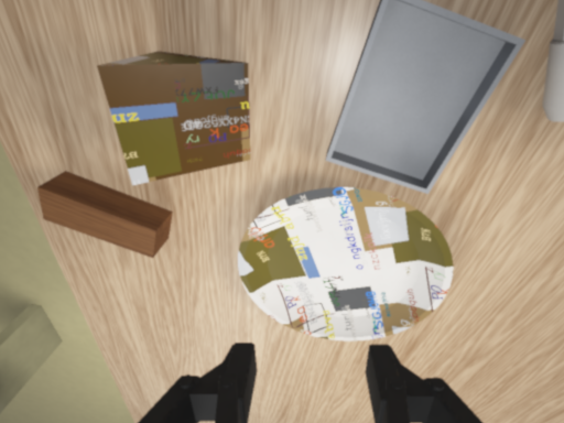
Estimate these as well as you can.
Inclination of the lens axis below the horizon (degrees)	54°
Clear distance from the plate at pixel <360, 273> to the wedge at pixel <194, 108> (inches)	1.1 inches
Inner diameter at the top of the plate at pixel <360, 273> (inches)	5.0 inches
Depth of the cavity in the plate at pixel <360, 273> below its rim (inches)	0.4 inches
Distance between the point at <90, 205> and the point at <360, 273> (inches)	6.5 inches
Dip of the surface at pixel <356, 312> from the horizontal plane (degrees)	2°
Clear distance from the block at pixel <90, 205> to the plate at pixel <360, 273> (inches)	1.9 inches
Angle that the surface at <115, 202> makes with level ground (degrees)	90°
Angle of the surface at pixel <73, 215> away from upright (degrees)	90°
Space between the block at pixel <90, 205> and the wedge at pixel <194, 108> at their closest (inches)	1.7 inches
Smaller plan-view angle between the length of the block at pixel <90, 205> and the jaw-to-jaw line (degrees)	21°
